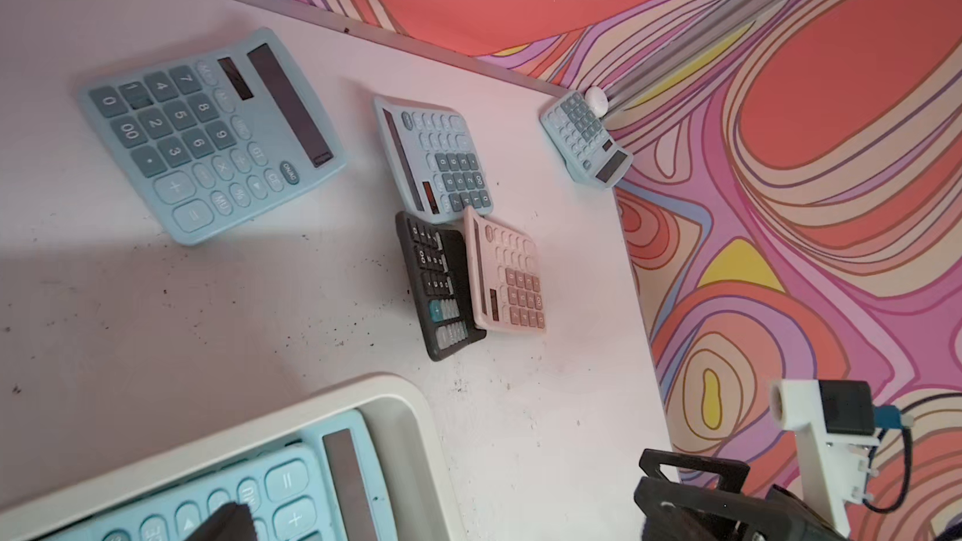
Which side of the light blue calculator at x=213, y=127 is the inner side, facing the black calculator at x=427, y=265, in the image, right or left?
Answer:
Right.
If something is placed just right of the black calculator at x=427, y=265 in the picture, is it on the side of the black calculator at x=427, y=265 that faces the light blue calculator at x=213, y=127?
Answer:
No.
